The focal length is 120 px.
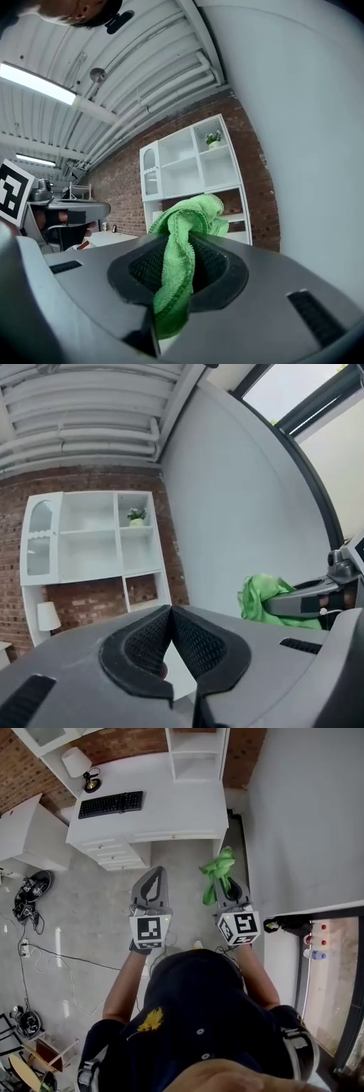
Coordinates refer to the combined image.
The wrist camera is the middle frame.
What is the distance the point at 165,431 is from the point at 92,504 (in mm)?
1131

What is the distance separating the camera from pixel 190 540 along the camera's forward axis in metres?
1.143

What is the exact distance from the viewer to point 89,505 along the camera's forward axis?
0.837 meters

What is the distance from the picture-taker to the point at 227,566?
2.692 ft

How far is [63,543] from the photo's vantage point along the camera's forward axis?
0.617 meters

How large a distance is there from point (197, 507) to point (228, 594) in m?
0.722

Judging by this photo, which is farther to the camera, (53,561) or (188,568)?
(188,568)

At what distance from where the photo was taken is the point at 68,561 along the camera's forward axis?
679 mm

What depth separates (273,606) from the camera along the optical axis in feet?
0.481

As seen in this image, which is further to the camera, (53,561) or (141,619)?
(53,561)

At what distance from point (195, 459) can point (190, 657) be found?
4.008 feet

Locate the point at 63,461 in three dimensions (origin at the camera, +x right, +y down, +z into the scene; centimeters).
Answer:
(-126.0, -94.6, 81.1)

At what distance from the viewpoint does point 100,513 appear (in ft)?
3.063

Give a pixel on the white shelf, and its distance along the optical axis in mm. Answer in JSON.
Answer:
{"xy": [95, 544], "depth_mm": 870}

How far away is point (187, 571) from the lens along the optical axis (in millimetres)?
1214

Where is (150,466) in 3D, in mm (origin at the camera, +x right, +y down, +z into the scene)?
(-399, -1055, 1423)

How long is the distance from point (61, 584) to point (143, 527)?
2.751 feet

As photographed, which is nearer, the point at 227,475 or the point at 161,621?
the point at 161,621
